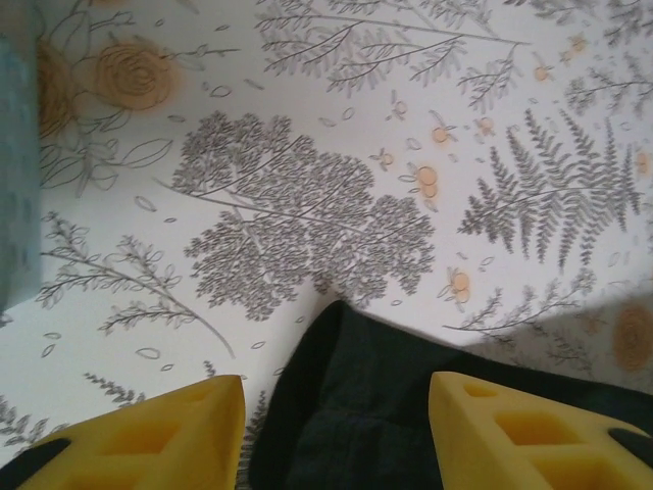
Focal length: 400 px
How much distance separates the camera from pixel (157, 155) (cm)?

Roughly 16 cm from the viewpoint.

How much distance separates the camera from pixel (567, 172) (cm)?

Roughly 25 cm from the viewpoint.

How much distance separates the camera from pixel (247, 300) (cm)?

Roughly 17 cm from the viewpoint.

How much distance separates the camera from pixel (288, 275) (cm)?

Roughly 18 cm from the viewpoint.

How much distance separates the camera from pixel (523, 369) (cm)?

Roughly 23 cm from the viewpoint.

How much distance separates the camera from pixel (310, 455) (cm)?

Roughly 18 cm from the viewpoint.

